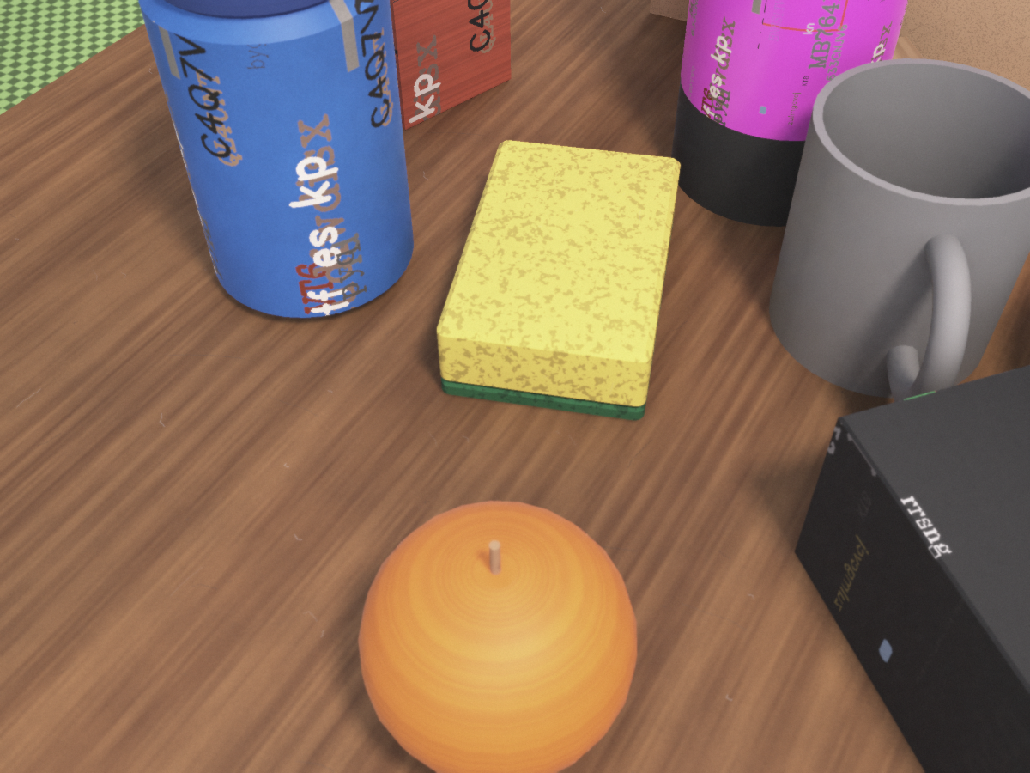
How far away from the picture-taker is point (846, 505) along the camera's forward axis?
28.7 cm

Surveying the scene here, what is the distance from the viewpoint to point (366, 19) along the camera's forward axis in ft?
1.056

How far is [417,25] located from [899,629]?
0.976 ft

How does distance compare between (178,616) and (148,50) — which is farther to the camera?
(148,50)

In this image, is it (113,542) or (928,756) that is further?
(113,542)

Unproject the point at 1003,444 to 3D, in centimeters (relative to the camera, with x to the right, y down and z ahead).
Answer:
(12.2, 1.4, 27.3)

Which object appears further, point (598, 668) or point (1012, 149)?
point (1012, 149)

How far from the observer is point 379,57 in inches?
13.24

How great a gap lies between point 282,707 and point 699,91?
0.260 metres

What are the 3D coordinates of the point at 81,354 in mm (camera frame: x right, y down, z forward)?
(-152, -11, 384)

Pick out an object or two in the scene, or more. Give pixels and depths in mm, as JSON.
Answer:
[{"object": "mug", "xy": [899, 236], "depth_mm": 320}]

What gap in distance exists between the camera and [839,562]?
0.299 m

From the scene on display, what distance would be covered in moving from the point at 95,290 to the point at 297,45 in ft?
0.481

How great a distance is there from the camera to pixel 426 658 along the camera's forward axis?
0.798 feet

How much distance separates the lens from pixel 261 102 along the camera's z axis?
0.321 metres

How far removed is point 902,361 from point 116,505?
0.820ft

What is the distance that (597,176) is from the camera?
399 mm

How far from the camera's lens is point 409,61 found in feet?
1.475
